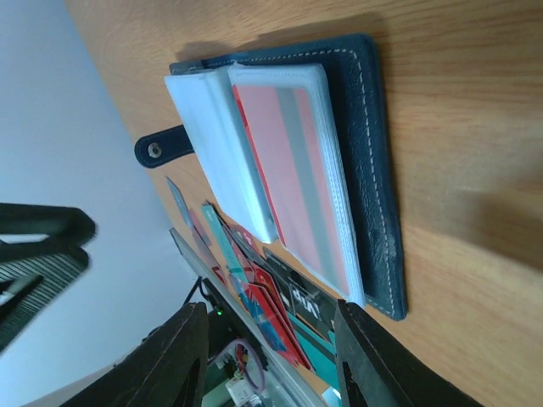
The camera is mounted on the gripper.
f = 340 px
**For alignment with the card holder at x=349, y=58, how should the TCP move sideways and vertically in the tool frame (centimetres)?**
right by 2 cm, up by 7 cm

**What's the remaining forward stroke to the card holder at x=349, y=58 (centimetres)?**
2 cm

